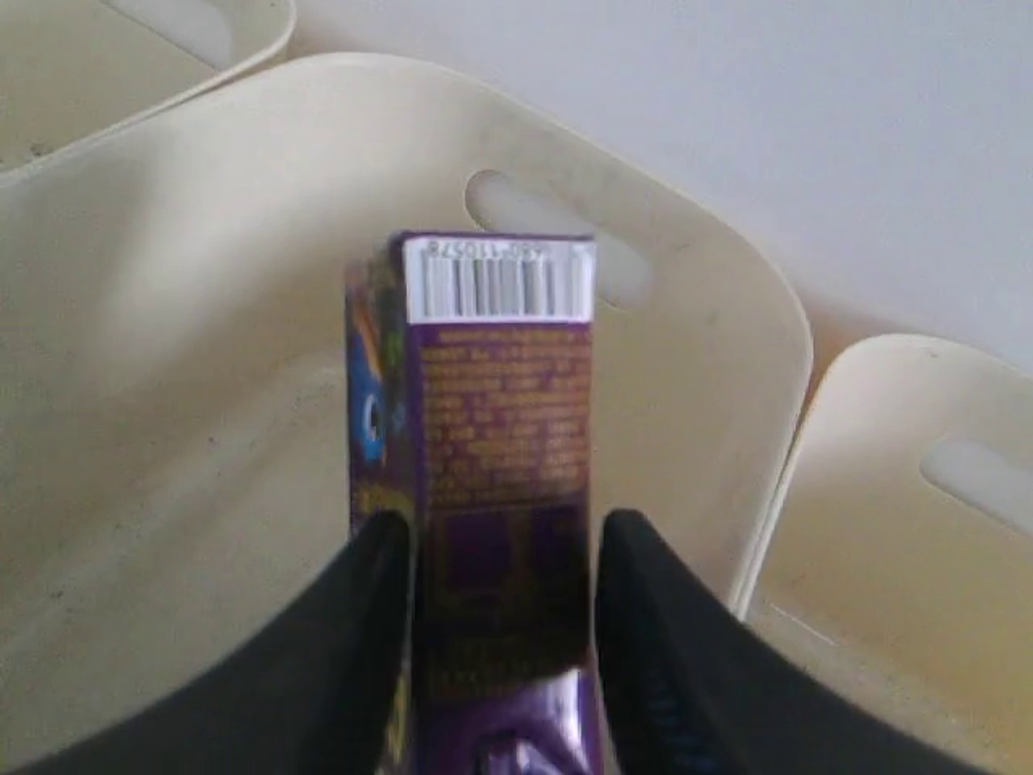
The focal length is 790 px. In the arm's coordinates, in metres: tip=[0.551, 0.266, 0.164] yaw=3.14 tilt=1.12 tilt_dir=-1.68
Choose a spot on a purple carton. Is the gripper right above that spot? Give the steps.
Purple carton: at (499, 420)
Spot straight below the gripper: (510, 565)
Gap right in the image ≈ -0.008 m
Gap up in the image ≈ 0.007 m
Image right, in the arm's axes = (cos(yaw), sin(yaw)) = (cos(3.14), sin(3.14)) = (-1.000, 0.002)
Image up, in the arm's axes = (-sin(yaw), cos(yaw)) = (-0.002, -1.000)
Move = gap right × image right + gap up × image up = -0.008 × (-1.000, 0.002) + 0.007 × (-0.002, -1.000) = (0.008, -0.007) m
New position = tip + move = (0.551, 0.266) + (0.008, -0.007) = (0.559, 0.259) m
Distance to move = √(0.008² + (-0.007)²) = 0.011 m
Lined up (within 0.02 m)? 0.011 < 0.02, so yes
